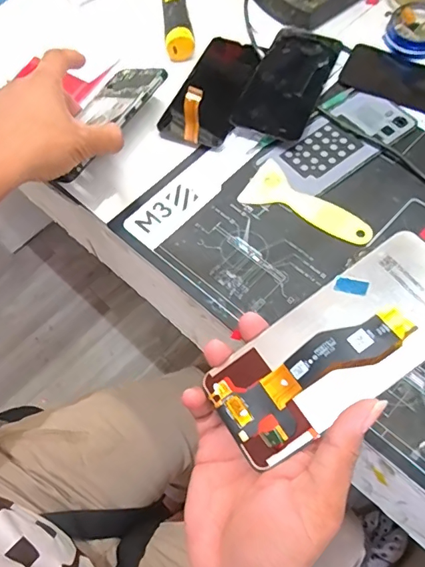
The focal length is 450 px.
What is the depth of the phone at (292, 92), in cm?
47.5
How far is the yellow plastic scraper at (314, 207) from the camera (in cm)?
42.4
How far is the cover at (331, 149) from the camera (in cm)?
44.9
